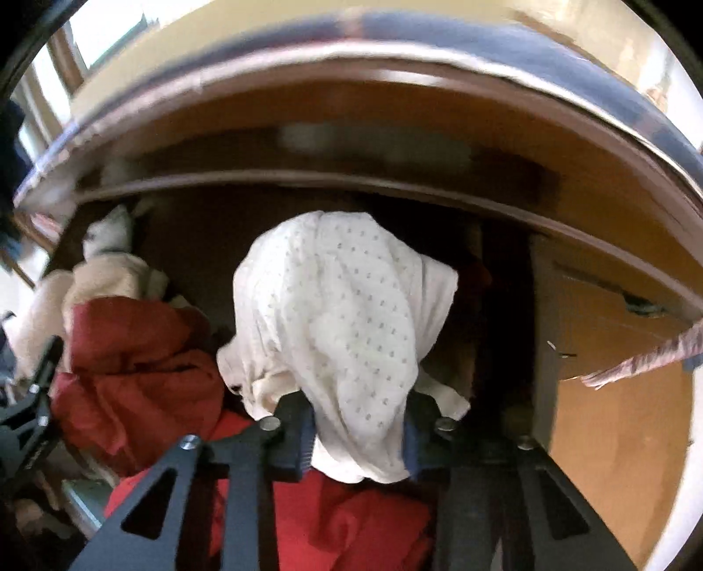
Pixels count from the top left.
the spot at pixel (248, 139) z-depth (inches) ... 2.9
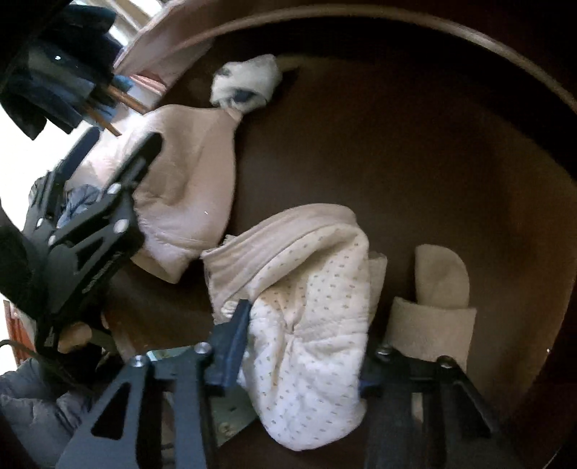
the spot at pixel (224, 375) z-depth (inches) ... 2.6
